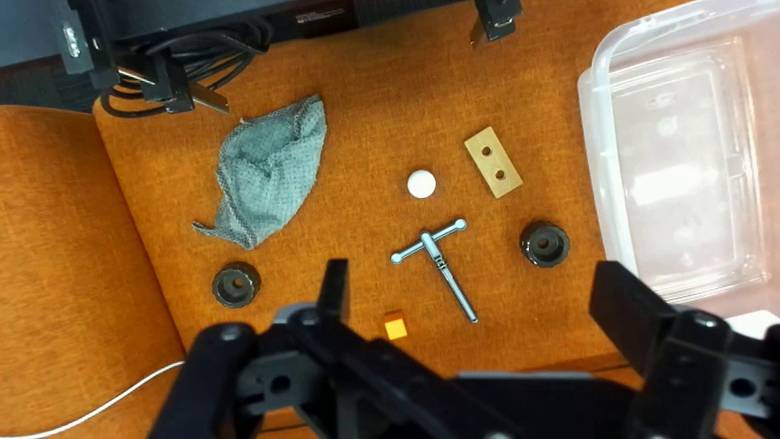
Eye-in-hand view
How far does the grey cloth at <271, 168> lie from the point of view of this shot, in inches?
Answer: 22.3 inches
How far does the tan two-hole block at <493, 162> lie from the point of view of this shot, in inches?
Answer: 22.1 inches
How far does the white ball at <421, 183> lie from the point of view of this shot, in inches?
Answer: 22.1 inches
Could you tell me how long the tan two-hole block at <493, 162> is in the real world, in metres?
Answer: 0.085 metres
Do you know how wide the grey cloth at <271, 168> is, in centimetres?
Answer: 12.8 centimetres
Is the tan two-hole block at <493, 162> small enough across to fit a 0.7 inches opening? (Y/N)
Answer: N
